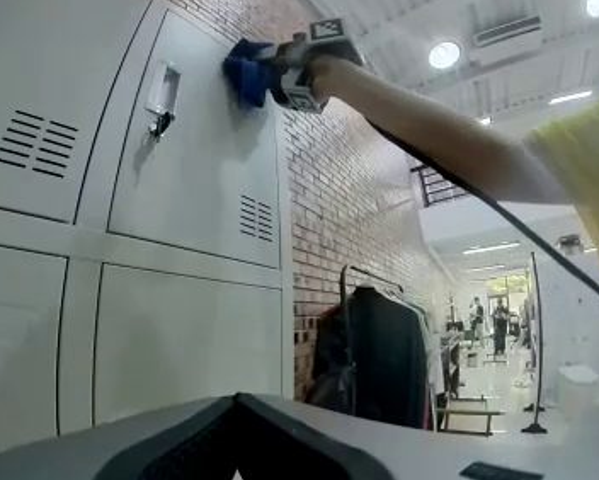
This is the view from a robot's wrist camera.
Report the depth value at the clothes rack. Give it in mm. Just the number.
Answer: 1094
